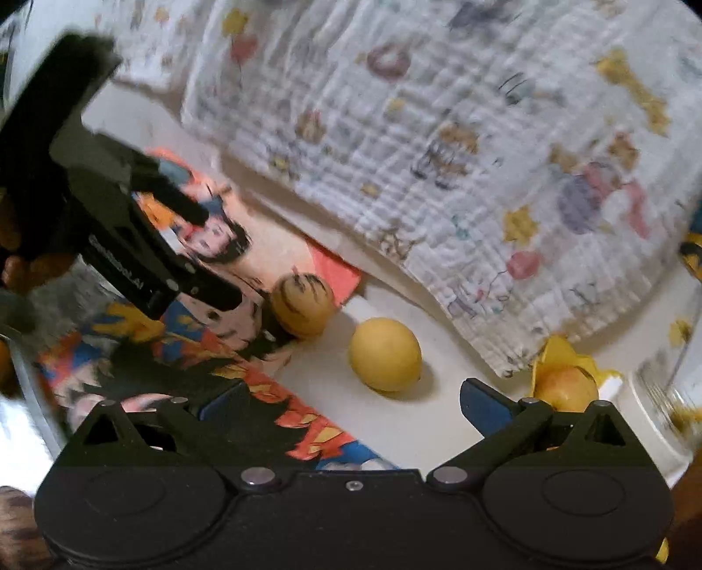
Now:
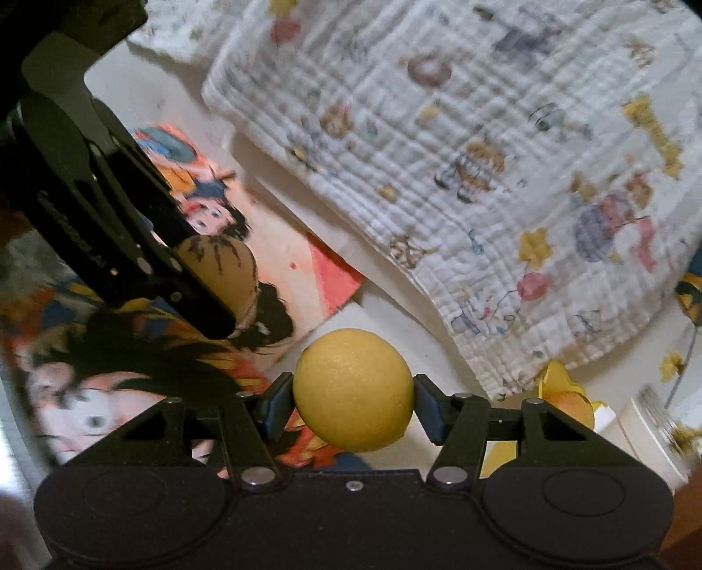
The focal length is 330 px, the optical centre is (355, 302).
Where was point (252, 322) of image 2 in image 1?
[258, 331]
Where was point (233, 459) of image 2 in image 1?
on the gripper
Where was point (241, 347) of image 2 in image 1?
[249, 357]
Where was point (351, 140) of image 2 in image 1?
[327, 144]
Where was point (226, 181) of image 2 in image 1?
[223, 195]
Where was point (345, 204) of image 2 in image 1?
[332, 206]
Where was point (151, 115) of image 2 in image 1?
[145, 143]
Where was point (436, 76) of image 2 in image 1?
[396, 66]
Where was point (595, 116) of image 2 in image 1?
[566, 80]
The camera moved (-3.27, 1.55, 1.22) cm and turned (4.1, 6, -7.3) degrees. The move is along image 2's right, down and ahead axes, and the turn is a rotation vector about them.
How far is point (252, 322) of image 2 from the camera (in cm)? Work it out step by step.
In image 1: (258, 331)
Lens distortion: small
Without the rotation = (258, 331) rotated by (-4.1, -6, 7.3) degrees = (214, 341)
Shift in x = 214 − 252 = -38 px
Pixels from centre = 214 − 355 = -141 px
Depth = (focal length × move right − pixels from centre × move ahead) ÷ shift = (330 × (-3.27) − (-141) × 1.22) ÷ (-38) = (-1079.1 − (-172.02)) ÷ (-38) = -907.08 ÷ (-38) = 23.9 cm
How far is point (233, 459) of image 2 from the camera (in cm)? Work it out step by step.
In image 1: it moves with the camera, so can't triangulate
Depth ≈ 5.9 cm
